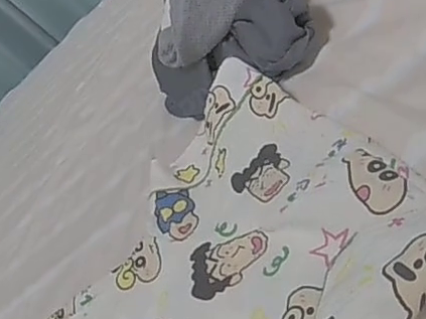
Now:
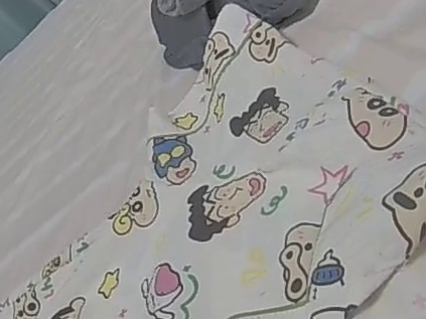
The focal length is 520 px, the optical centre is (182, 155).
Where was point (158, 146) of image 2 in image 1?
[160, 200]
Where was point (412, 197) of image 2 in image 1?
[412, 268]
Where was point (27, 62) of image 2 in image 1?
[29, 102]
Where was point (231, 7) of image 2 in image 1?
[231, 60]
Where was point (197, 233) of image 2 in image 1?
[200, 292]
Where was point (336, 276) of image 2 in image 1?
out of view
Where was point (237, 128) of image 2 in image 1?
[238, 184]
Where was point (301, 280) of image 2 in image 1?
out of view
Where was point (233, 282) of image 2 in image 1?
out of view
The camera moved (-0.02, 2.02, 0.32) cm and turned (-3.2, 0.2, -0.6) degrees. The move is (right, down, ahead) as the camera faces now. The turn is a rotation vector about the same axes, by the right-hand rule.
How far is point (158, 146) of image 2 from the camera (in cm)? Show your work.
Same point in image 1: (160, 200)
Lens distortion: small
With the camera's turn undone = (160, 200) rotated by (3.2, -0.2, 0.6) degrees = (158, 171)
Disparity in y = 171 - 146 = 25 px
Pixels from centre = 171 - 155 = 16 px
Depth = (focal length × move down - pixels from centre × move ahead) / disparity = (520 × 2.02 - 16 × 0.32) / 25 = (1050.4 - 5.12) / 25 = 1045.28 / 25 = 41.8 cm
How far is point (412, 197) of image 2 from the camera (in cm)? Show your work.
Same point in image 1: (412, 268)
Lens distortion: too large to triangulate
Estimated depth ≈ 21.3 cm
